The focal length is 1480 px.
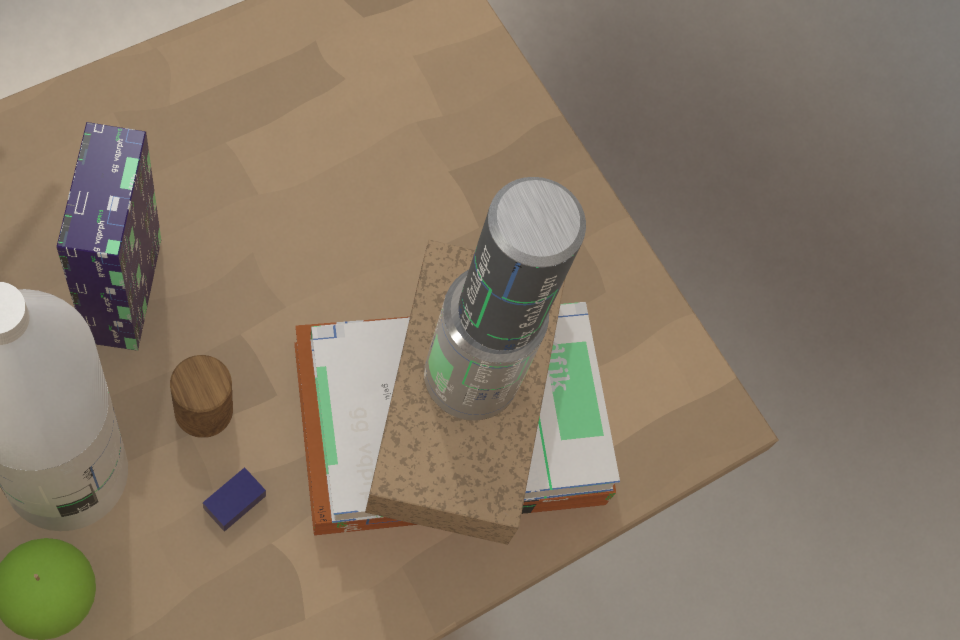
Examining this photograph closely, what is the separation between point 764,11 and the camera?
7.147ft

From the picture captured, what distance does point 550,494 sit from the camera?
1.066m

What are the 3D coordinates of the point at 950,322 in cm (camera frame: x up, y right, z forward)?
(-0.3, 64.6, 202.7)

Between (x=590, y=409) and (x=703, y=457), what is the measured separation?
11.8 centimetres

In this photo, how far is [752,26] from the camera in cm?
216.5

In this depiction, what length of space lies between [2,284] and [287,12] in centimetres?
51.7

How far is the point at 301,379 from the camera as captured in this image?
1077mm

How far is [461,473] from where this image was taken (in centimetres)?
99.2

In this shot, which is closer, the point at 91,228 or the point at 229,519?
the point at 91,228

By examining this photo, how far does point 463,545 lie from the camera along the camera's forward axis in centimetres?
108.5

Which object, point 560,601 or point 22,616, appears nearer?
point 22,616

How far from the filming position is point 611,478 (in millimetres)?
1057

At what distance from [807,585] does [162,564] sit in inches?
41.02

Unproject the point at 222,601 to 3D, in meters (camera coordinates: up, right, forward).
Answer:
(-0.199, -0.182, 1.046)

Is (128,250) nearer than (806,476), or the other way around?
(128,250)

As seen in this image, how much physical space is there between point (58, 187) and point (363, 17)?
0.291 m

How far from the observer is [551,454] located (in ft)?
3.471
